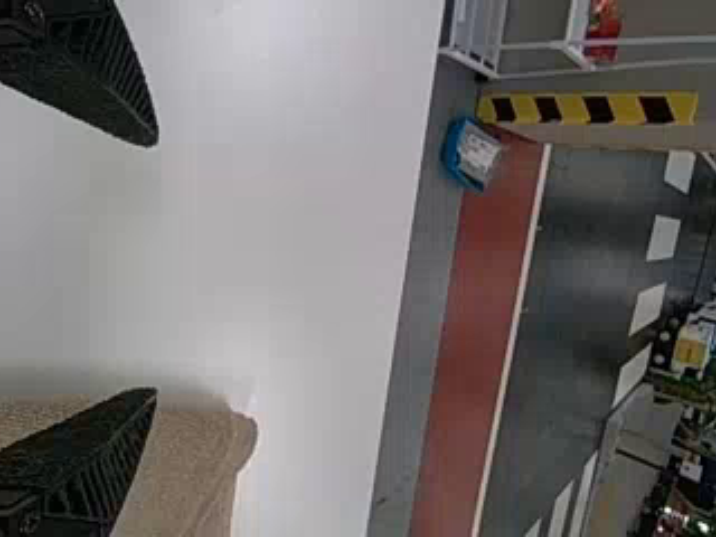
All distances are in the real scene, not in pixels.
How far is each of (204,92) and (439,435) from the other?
2474mm

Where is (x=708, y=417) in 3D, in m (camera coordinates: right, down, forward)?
(5.268, 2.242, 7.325)

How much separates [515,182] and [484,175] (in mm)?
626

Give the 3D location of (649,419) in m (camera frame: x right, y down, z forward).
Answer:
(4.557, 2.361, 7.594)

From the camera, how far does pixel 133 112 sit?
0.588 ft

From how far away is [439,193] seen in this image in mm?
2033

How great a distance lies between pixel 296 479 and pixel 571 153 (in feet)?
10.533

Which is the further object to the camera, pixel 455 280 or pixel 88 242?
pixel 455 280

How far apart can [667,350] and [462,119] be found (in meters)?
7.460

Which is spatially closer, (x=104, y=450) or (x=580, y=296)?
(x=104, y=450)

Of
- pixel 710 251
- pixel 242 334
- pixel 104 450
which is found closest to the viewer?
pixel 104 450

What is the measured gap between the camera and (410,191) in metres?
0.474

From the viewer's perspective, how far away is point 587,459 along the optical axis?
535.3cm

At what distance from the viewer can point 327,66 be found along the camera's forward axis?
364 millimetres

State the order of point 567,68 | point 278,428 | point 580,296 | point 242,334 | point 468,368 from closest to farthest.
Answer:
1. point 242,334
2. point 278,428
3. point 567,68
4. point 468,368
5. point 580,296

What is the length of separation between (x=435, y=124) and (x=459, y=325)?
3.328 feet

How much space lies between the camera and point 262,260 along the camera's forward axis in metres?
0.355

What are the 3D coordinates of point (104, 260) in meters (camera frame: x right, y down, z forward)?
(-0.143, -0.004, 0.268)

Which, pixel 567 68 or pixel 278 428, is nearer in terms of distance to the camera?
pixel 278 428

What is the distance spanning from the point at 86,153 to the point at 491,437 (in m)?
3.018

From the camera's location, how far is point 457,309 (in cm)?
236.8

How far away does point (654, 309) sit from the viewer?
272.49 inches

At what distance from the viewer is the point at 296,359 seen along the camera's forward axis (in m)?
0.403
